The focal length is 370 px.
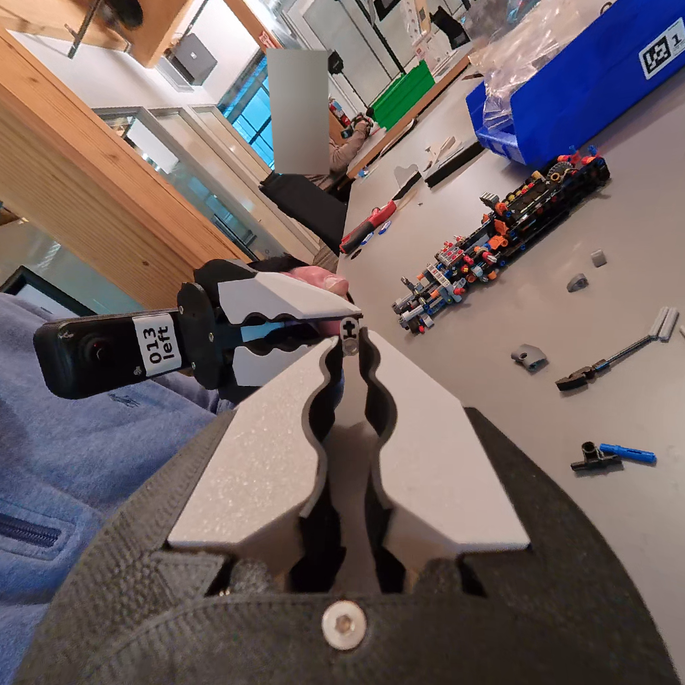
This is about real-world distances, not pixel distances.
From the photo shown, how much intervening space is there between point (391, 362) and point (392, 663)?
0.077 meters

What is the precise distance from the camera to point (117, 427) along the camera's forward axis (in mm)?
306

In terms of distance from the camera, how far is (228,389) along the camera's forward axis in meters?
0.242

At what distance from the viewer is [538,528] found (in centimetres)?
6.3

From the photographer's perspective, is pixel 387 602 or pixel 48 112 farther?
pixel 48 112

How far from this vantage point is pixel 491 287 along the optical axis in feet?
1.282

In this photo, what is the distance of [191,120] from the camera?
16.135 feet

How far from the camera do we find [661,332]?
0.220 metres

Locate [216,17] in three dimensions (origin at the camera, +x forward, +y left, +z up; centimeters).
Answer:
(535.5, 168.3, 430.7)

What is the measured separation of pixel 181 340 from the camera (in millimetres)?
266

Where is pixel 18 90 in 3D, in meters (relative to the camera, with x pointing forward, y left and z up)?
(0.623, 0.509, 0.389)

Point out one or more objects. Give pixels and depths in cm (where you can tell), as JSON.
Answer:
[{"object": "blue bin", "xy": [598, 90], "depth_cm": 41.9}, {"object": "small light grey connector", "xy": [349, 336]}, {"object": "grey table", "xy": [669, 265], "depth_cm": 25.4}, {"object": "long part-built lego model", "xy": [503, 242], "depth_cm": 40.0}, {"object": "black connector", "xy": [591, 458], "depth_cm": 19.6}]

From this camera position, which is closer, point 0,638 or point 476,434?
point 476,434

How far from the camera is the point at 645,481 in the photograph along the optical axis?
6.96 inches

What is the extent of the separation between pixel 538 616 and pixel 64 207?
0.861 m

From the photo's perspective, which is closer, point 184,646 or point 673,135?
point 184,646

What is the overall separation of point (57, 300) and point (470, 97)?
0.862 meters

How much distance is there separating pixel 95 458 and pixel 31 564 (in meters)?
0.078
